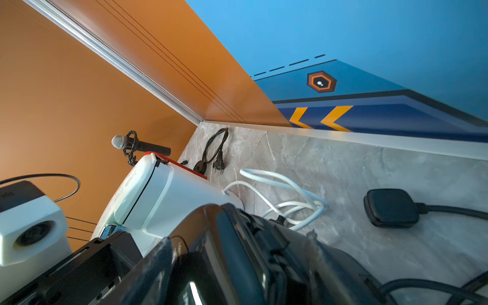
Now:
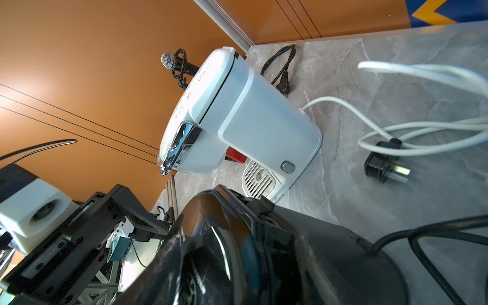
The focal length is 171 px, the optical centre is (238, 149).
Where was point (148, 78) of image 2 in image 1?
[99, 155]
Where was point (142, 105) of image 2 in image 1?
[90, 181]
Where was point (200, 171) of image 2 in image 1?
hidden
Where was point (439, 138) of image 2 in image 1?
[305, 214]
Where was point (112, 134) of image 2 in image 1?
hidden
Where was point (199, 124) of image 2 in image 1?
[122, 224]
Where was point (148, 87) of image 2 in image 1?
[99, 163]
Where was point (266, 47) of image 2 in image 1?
[210, 125]
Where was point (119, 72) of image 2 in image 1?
[66, 153]
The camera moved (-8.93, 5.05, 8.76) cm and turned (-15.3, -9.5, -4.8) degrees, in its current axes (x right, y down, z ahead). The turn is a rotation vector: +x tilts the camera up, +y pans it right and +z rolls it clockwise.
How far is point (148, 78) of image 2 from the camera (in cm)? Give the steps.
In image 1: (99, 155)
Lens distortion: small, but non-square pixels can throw off triangulation
Depth ≈ 71.9 cm
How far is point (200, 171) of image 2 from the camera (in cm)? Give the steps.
In image 1: hidden, so can't triangulate
Depth ≈ 28.7 cm
